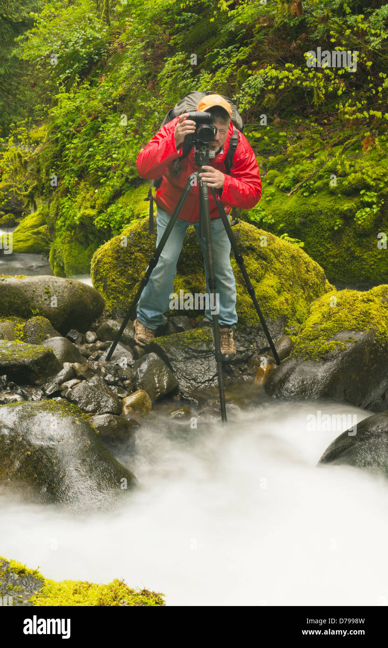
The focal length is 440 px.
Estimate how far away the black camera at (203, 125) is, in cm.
334.8
